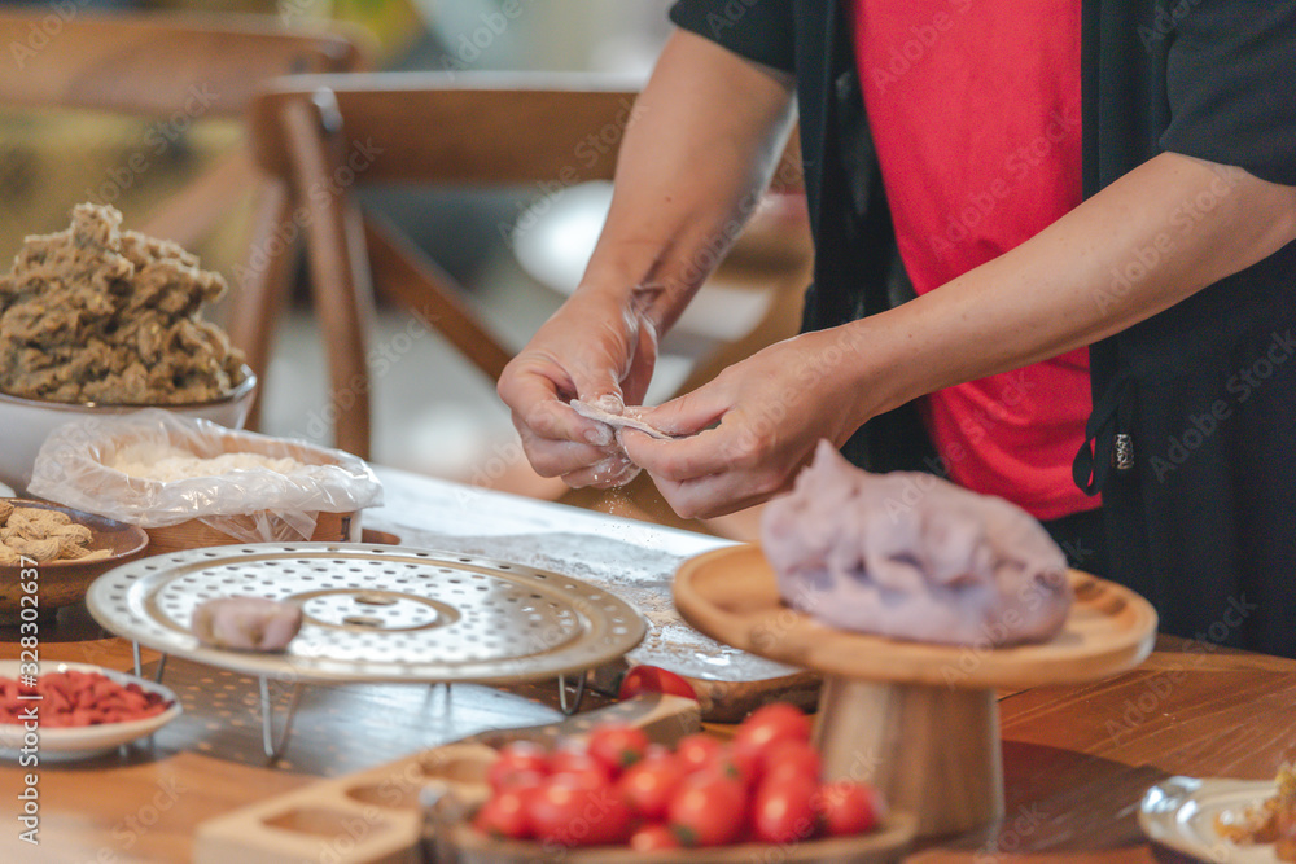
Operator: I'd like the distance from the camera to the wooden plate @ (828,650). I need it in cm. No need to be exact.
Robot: 87
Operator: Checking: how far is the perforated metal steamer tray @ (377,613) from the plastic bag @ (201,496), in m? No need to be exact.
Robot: 0.26
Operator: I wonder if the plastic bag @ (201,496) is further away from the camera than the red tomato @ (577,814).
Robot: yes
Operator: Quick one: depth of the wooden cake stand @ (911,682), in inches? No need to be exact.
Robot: 34
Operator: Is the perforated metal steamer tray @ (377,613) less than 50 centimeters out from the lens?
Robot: no
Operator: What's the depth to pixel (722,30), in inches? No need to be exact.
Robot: 61
